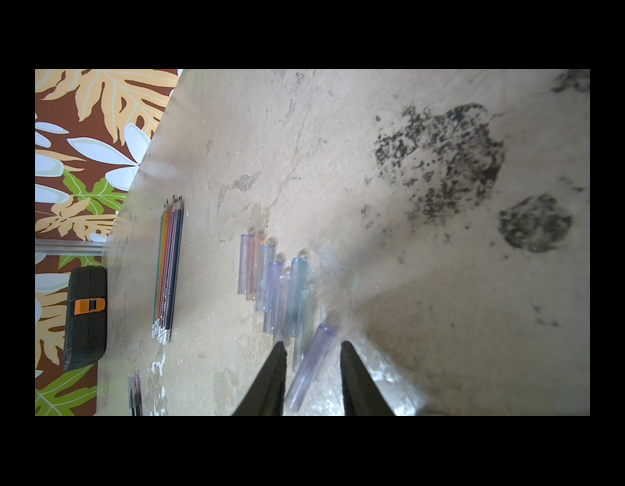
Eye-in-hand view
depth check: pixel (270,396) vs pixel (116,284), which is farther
pixel (116,284)

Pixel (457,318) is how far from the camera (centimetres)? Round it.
about 8 cm

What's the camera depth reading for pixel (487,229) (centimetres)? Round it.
about 8 cm

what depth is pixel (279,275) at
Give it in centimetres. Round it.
about 14 cm

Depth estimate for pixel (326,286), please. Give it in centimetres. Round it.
about 12 cm

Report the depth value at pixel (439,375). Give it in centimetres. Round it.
about 8 cm

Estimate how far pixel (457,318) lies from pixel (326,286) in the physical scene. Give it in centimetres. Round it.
about 7 cm

